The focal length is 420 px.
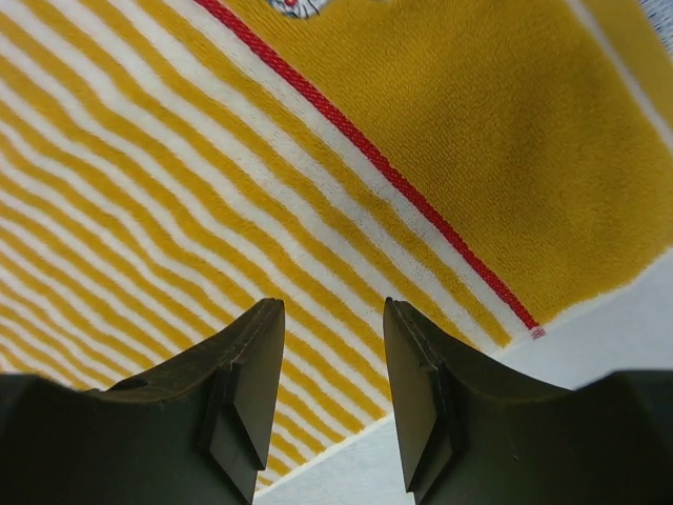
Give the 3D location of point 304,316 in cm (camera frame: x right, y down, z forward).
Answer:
(-1.4, 3.1, 19.7)

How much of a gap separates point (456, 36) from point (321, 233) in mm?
88

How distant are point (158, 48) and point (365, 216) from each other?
100mm

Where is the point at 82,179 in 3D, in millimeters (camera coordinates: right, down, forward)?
(-111, -32, 181)

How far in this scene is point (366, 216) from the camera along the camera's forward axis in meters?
0.169

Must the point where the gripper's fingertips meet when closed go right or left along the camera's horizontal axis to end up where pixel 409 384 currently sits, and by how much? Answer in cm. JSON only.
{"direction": "right", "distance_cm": 2.2}

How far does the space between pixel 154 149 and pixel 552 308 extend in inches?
7.10

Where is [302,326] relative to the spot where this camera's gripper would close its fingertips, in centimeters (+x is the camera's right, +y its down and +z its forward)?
(-1.3, 1.8, 5.1)

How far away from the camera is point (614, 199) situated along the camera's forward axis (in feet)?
0.496

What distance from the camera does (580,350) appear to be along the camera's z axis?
18.4cm

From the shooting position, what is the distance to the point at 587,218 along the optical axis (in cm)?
15.6

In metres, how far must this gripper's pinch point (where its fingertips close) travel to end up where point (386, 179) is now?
0.053

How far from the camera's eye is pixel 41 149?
177mm

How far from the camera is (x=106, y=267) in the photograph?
20.1 centimetres

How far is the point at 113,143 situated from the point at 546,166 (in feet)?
0.562

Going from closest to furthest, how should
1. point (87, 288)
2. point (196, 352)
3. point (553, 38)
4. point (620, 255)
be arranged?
point (196, 352)
point (553, 38)
point (620, 255)
point (87, 288)

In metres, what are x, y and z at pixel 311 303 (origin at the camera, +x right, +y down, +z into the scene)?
(-0.010, 0.024, 0.193)

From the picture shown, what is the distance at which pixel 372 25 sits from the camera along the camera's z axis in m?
0.137

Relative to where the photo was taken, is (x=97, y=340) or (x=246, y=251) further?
(x=97, y=340)

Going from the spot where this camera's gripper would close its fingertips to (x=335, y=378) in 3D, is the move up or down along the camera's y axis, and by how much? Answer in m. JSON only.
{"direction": "down", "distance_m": 0.046}

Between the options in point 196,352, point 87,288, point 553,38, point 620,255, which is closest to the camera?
point 196,352

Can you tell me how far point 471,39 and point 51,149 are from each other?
17.5 centimetres

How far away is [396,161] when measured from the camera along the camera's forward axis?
0.157 meters

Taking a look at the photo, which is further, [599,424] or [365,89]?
[365,89]

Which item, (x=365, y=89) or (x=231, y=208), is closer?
(x=365, y=89)

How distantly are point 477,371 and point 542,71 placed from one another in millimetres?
109

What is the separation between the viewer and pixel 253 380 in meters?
0.101
